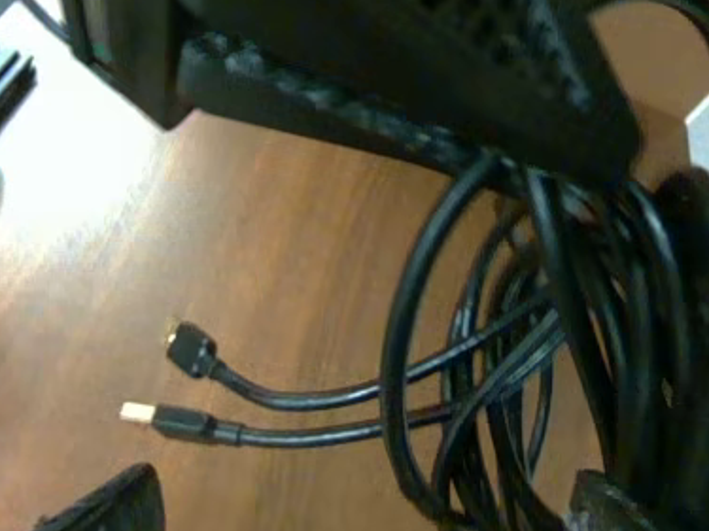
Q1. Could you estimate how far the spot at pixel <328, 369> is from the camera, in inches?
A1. 20.4 inches

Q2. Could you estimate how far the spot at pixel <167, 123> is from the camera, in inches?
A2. 5.2 inches

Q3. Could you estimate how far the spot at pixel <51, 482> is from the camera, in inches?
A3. 16.5 inches

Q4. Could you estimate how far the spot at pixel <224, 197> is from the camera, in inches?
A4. 22.7 inches

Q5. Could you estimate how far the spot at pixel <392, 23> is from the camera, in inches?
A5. 3.3 inches

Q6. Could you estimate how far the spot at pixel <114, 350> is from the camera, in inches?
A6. 18.7 inches

